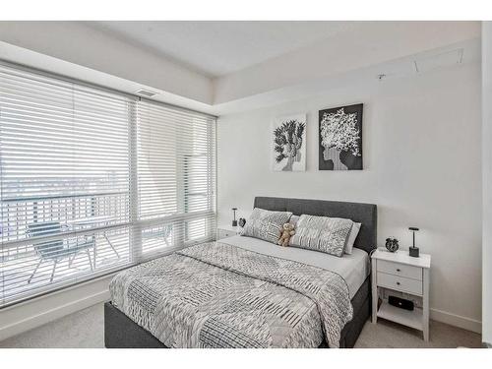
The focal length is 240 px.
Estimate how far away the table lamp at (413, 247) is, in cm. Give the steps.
Endpoints: (413, 227), (414, 257)
Physical size ≈ 27.5 cm
Apparent size = √((414 - 413)² + (257 - 227)²) = 30 px
Depth = focal length × physical size / apparent size = 240 × 27.5 / 30 = 220.0 cm
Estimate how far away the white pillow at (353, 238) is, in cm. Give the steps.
Endpoints: (358, 222), (346, 254)
Physical size ≈ 34.1 cm
Apparent size = √((358 - 346)² + (254 - 222)²) = 34 px
Depth = focal length × physical size / apparent size = 240 × 34.1 / 34 = 240.7 cm
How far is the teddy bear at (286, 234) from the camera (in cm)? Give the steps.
Endpoints: (291, 223), (280, 246)
Physical size ≈ 26.9 cm
Apparent size = √((291 - 280)² + (246 - 223)²) = 25 px
Depth = focal length × physical size / apparent size = 240 × 26.9 / 25 = 258.2 cm
